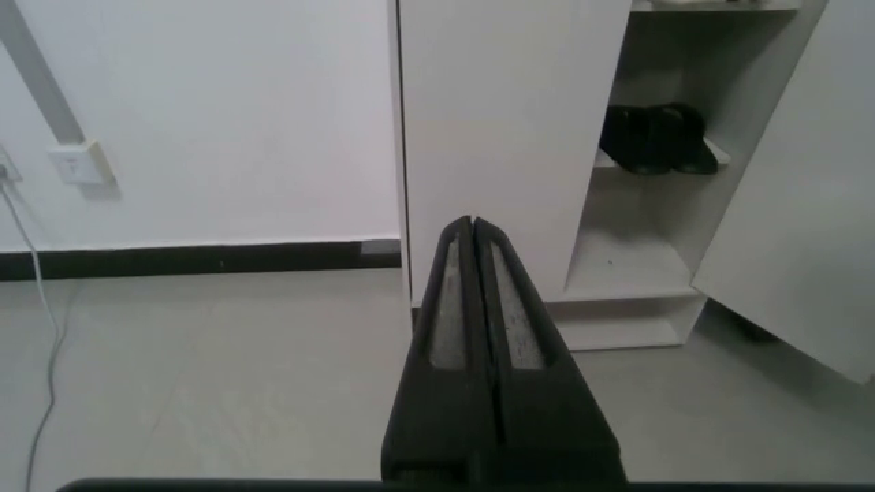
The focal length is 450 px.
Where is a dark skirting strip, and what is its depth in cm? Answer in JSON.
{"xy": [205, 257], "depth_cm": 89.8}
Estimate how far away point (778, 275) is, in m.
0.60
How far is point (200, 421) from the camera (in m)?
0.69
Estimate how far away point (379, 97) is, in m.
0.74
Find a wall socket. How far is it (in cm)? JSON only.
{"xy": [82, 163], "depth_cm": 75.5}
